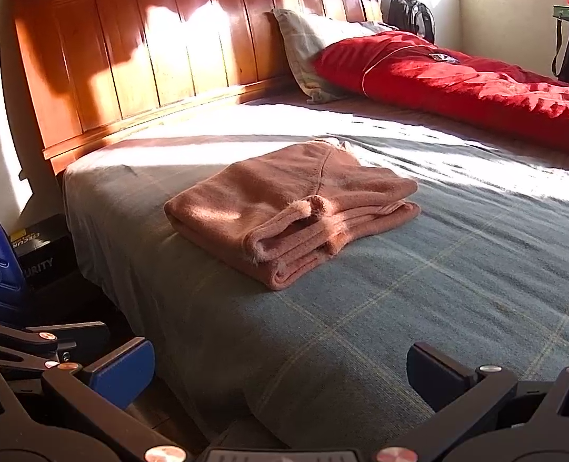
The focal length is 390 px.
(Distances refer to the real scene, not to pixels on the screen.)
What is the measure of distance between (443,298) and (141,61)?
41.24 inches

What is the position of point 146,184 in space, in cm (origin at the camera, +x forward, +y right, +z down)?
(68.1, -25.0, -8.6)

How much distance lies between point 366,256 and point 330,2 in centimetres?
138.7

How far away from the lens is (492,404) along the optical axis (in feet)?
0.229

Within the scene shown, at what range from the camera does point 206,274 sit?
43.3 centimetres

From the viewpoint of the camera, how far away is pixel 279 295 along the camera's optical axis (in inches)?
15.10

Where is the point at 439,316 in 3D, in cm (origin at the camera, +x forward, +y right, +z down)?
(32.8, 14.0, 7.6)

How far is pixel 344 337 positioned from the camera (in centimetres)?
32.1

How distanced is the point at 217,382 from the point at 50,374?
1.029 feet

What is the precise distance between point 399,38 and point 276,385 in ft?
4.236

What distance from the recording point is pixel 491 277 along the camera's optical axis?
0.372 m

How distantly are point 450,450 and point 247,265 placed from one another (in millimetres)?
351

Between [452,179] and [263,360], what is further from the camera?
[452,179]

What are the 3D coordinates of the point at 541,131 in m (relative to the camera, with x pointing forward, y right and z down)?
(0.717, 0.569, -0.230)

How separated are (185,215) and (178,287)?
0.094m

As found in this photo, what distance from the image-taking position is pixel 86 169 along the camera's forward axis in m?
0.856

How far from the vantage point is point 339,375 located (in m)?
0.292

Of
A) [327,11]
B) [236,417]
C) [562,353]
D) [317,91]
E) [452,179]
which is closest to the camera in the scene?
[562,353]

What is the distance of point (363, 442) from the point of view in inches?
9.76

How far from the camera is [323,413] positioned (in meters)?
0.281

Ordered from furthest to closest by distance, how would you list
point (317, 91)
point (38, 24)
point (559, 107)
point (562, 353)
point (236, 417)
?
1. point (317, 91)
2. point (38, 24)
3. point (559, 107)
4. point (236, 417)
5. point (562, 353)

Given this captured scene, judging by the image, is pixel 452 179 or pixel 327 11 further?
pixel 327 11

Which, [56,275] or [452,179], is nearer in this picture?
[452,179]
